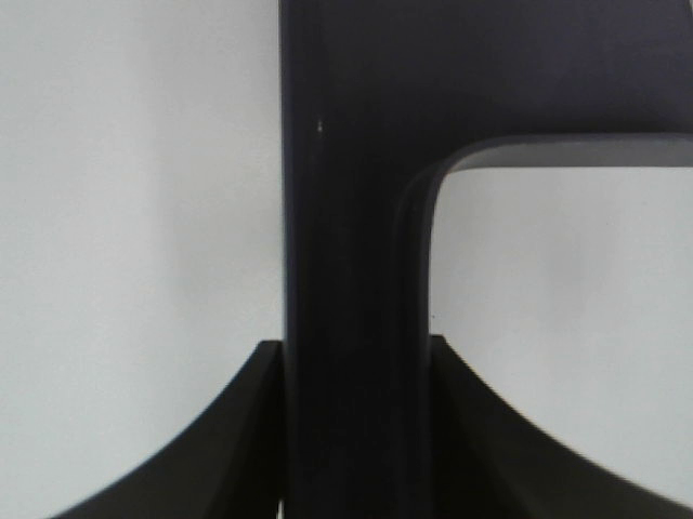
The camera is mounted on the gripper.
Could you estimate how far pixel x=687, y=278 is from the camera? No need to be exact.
0.23 m
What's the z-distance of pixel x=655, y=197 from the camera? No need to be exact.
0.22 m
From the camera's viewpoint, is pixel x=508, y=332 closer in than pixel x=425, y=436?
no
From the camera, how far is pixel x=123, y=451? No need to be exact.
0.23 m
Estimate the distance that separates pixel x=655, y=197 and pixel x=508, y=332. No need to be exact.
0.08 m
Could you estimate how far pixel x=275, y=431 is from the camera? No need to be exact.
0.10 m
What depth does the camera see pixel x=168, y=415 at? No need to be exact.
0.23 m
